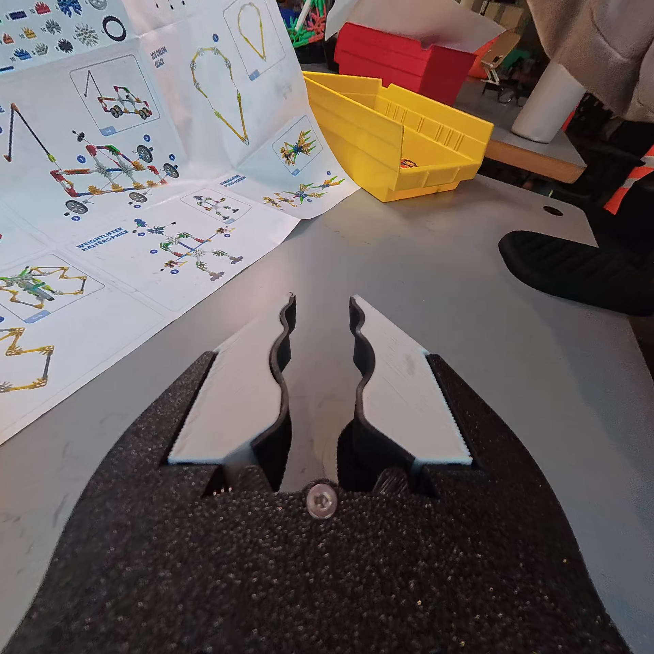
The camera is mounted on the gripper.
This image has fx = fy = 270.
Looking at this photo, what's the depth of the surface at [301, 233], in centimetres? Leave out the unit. 33.6
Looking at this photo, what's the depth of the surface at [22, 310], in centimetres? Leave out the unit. 20.2
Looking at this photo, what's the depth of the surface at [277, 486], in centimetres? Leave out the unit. 15.7
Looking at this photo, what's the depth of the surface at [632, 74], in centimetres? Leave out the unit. 23.2
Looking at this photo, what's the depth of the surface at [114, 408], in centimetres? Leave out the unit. 17.1
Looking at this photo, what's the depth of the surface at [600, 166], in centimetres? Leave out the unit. 144.3
